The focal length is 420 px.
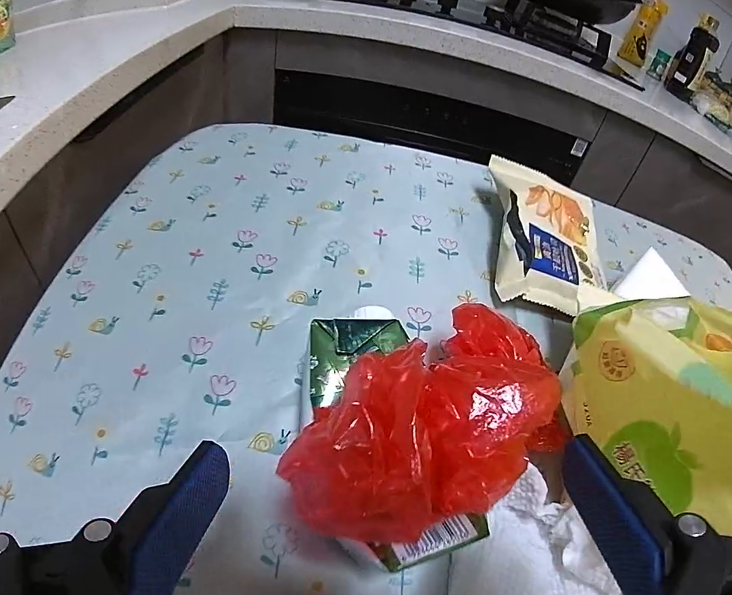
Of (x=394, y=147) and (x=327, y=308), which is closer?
(x=327, y=308)

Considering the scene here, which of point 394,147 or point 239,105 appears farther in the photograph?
point 239,105

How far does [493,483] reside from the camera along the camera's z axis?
114 mm

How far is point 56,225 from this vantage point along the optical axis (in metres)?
0.330

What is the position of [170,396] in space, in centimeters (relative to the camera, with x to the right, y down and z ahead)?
(-10.8, 5.3, 20.8)

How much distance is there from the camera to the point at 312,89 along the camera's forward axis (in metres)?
0.676

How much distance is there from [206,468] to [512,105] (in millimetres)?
730

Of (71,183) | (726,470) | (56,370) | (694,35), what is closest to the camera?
(726,470)

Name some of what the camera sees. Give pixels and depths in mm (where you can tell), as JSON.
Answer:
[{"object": "green carton", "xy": [350, 361]}, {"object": "crumpled red plastic bag", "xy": [425, 428], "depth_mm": 112}]

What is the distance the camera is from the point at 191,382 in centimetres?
21.5

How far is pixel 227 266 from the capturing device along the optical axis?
0.275 meters

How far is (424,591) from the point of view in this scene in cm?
15.7

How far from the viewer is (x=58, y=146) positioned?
0.289 m

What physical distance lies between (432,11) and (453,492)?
0.796 meters

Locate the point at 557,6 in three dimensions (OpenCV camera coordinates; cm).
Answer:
(39.1, -62.9, 66.1)

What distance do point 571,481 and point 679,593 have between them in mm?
55

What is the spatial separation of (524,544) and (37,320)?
0.327m

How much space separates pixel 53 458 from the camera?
0.170m
